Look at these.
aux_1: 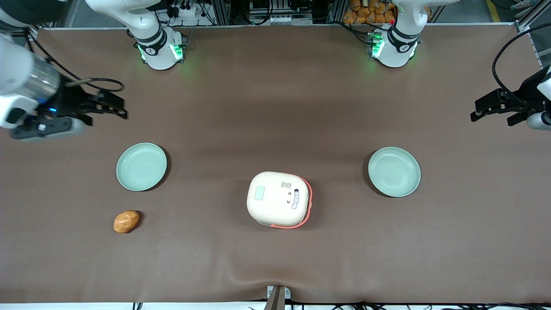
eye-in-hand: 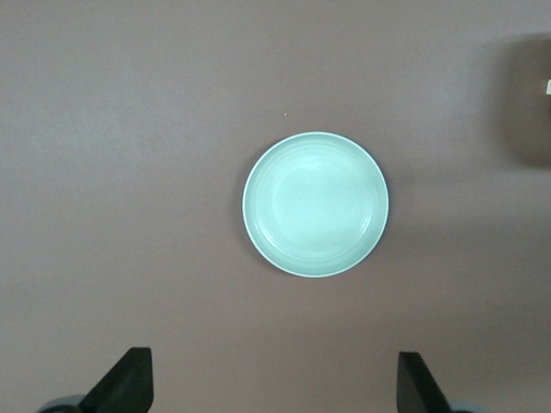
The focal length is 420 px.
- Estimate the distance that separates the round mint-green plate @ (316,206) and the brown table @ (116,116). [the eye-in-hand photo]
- Best guess: 10.9 in.
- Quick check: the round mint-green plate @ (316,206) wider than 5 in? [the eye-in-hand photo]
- Yes
